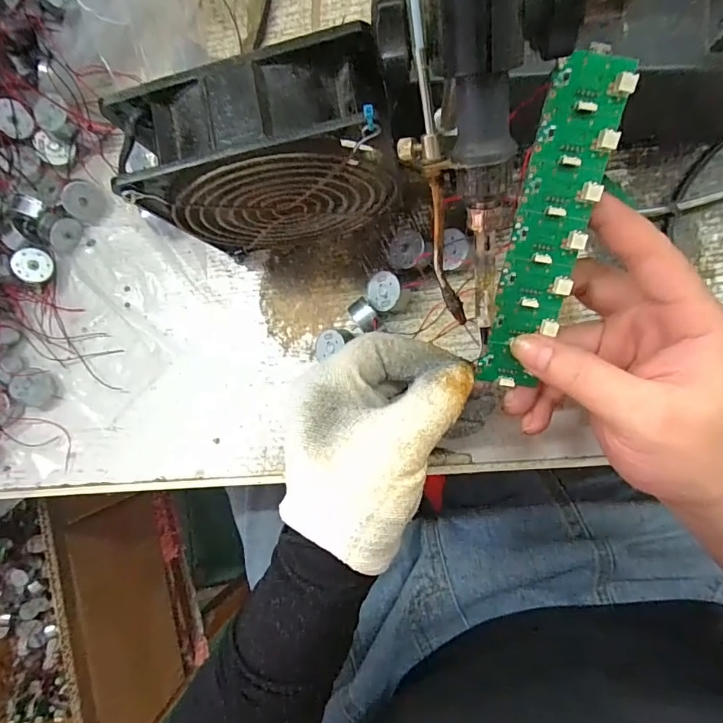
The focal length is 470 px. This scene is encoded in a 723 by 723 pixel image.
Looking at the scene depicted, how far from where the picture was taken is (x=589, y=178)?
0.19 metres

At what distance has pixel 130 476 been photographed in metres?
0.32

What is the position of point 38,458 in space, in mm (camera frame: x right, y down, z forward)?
(-222, 67, 323)

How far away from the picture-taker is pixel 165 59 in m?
0.28

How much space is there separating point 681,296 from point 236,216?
0.21 m

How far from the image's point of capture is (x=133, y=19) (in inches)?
10.75

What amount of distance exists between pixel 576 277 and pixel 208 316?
224 mm

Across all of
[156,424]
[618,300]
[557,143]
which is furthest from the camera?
[156,424]

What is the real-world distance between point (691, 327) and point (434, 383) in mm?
109

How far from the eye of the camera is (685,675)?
0.33 meters

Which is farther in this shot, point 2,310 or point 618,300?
point 2,310

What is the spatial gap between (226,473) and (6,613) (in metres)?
0.55

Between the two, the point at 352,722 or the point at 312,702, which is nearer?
the point at 312,702

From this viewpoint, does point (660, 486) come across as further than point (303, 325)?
No

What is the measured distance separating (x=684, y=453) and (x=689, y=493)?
0.076 feet

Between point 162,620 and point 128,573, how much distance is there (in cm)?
10.2

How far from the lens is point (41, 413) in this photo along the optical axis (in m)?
0.33

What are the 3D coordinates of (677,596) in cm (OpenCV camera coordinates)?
(24.8, 18.4, 36.8)

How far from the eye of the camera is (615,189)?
278 millimetres

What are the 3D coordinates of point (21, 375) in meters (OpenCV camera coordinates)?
(-0.231, 0.009, 0.317)

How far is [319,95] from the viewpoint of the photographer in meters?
0.20

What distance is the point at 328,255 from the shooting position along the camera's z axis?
1.001 ft

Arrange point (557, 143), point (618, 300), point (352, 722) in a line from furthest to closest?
1. point (352, 722)
2. point (618, 300)
3. point (557, 143)
